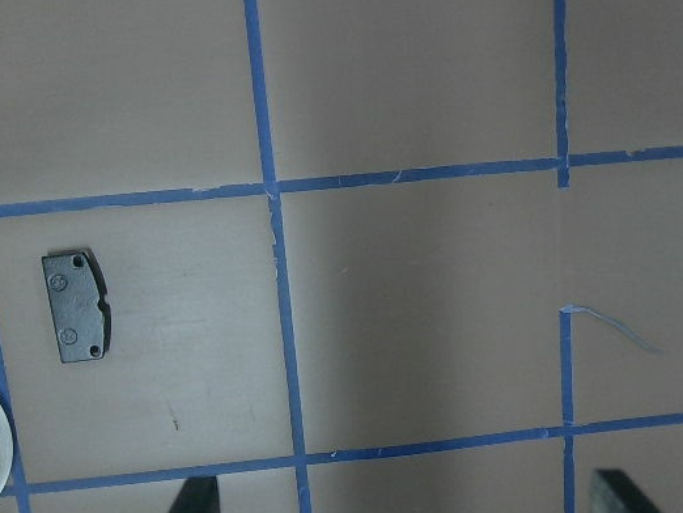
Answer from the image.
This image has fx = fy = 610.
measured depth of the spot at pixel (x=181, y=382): 51.8 cm.
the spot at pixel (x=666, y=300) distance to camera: 52.8 cm.
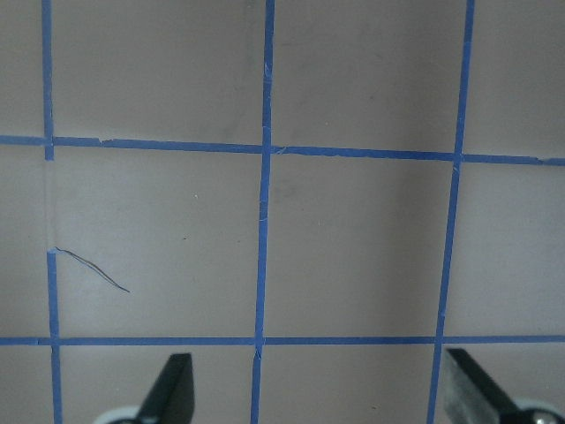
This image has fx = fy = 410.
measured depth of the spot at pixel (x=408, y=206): 51.6 cm.
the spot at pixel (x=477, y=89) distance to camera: 50.3 cm.
